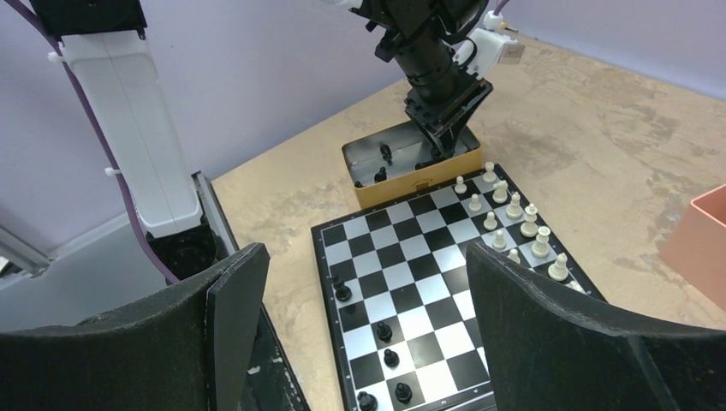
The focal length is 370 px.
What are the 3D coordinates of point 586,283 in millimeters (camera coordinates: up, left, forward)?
(-76, -226, 386)

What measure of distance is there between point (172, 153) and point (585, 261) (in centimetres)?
44.7

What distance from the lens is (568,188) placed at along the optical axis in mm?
493

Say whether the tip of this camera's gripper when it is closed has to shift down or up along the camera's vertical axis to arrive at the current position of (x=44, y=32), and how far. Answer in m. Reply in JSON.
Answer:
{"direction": "up", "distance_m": 0.139}

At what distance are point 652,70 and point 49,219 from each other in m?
1.05

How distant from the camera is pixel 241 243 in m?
0.56

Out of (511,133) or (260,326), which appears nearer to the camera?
(260,326)

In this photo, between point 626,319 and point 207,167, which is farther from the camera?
point 207,167

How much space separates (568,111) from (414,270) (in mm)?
382

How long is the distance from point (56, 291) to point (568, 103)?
0.87 meters

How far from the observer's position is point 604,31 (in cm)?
65.6

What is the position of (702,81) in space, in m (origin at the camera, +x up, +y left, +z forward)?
(0.200, -0.511, 0.565)

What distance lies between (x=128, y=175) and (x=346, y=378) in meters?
0.28

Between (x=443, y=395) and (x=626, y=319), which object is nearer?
(x=626, y=319)

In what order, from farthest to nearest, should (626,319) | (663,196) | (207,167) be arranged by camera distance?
(207,167) → (663,196) → (626,319)

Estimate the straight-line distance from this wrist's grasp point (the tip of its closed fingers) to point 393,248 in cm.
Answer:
32.5

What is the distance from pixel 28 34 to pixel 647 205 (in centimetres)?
81.3

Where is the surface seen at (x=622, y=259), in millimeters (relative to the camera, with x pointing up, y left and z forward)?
(-54, -282, 411)

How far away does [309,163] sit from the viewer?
65.5cm

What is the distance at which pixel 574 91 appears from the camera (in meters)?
0.62

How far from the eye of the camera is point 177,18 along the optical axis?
54.8cm

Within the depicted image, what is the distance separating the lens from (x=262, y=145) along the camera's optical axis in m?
0.74

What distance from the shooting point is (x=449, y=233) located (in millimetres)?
467

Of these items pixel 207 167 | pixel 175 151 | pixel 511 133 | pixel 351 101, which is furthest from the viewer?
pixel 351 101

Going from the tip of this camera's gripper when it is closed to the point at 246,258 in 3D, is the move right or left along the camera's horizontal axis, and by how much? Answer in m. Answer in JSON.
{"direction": "left", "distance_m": 0.040}

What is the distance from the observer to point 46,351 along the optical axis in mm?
48

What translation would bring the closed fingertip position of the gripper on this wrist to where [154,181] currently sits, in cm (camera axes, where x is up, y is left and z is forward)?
(4.3, 19.9, 19.5)
